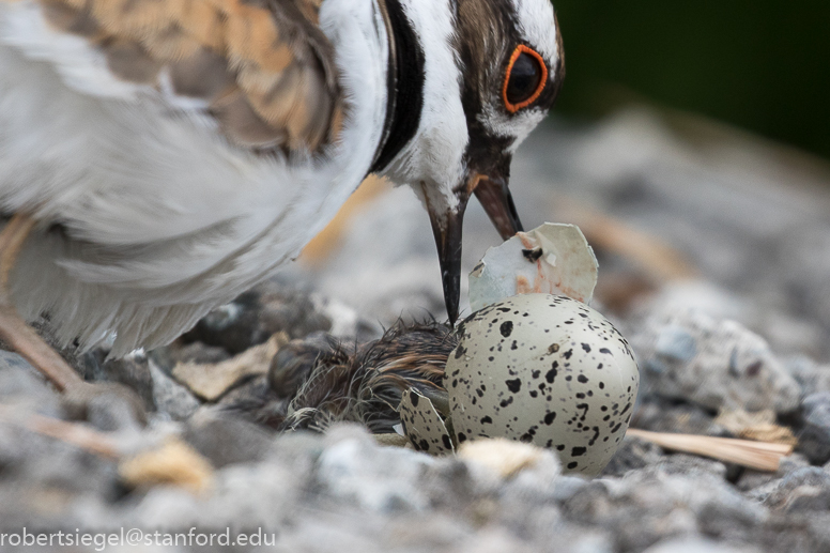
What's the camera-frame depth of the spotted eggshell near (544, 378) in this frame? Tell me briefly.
Roughly 17.1 cm.

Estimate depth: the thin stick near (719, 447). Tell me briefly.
Looks like 20.4 cm.

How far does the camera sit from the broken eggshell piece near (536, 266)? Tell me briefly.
I'd say 19.8 cm.

